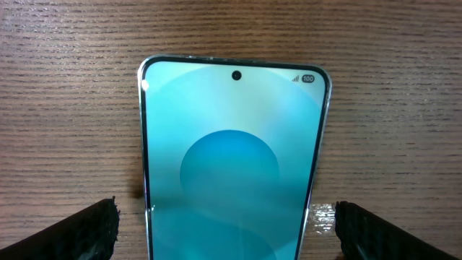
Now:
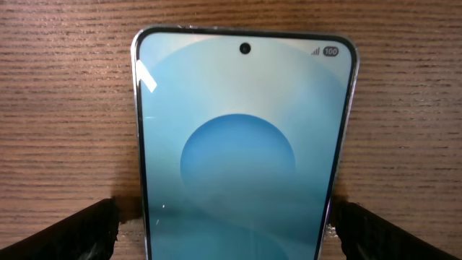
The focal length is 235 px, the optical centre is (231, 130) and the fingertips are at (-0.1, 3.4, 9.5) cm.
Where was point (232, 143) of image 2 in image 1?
[225, 154]
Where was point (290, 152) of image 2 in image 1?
[275, 162]
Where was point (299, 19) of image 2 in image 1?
[282, 49]
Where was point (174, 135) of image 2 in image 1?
[175, 147]
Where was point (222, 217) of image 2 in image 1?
[216, 218]
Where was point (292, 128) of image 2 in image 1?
[276, 142]
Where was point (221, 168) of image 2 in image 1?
[216, 176]
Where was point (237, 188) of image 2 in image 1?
[230, 193]
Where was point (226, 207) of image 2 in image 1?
[220, 209]
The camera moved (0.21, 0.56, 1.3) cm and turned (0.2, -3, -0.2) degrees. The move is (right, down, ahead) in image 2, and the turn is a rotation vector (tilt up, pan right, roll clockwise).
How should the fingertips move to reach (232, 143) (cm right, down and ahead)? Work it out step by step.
In image 1: (225, 154)
Lens distortion: small
Corrected for the turn = (225, 154) rotated by (-0.2, 3, 0.2) degrees = (237, 155)
Parallax in y = 155 − 143 = 12 px
Pixels from centre = 155 − 130 = 25 px
Depth = (focal length × move down − pixels from centre × move ahead) / parallax = (235 × 0.56 − 25 × 1.3) / 12 = (131.6 − 32.5) / 12 = 99.1 / 12 = 8.3 cm
Right of the camera = (x − centre x) × depth / focal length = (232 − 231) × 8.3 / 235 = 0.0 cm
Down from the camera = (y − centre y) × depth / focal length = (143 − 130) × 8.3 / 235 = 0.5 cm
From the fingertips = (right, down, depth) − fingertips = (0.0, 0.5, 8.3) − (-0.1, 3.4, 9.5) = (0.1, -2.9, -1.2) cm
Would closing now pinch that exact spot? no
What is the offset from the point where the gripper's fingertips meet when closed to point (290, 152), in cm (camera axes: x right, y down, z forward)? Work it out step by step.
In image 1: (275, 162)
Lens distortion: small
Corrected for the turn = (275, 162) rotated by (-0.2, 3, 0.2) degrees = (288, 163)
Parallax in y = 163 − 152 = 11 px
Pixels from centre = 163 − 130 = 33 px
Depth = (focal length × move down − pixels from centre × move ahead) / parallax = (235 × 0.56 − 33 × 1.3) / 11 = (131.6 − 42.9) / 11 = 88.7 / 11 = 8.1 cm
Right of the camera = (x − centre x) × depth / focal length = (290 − 231) × 8.1 / 235 = 2.0 cm
Down from the camera = (y − centre y) × depth / focal length = (152 − 130) × 8.1 / 235 = 0.8 cm
From the fingertips = (right, down, depth) − fingertips = (2.0, 0.8, 8.1) − (-0.1, 3.4, 9.5) = (2.1, -2.6, -1.4) cm
Would closing now pinch that exact spot? no
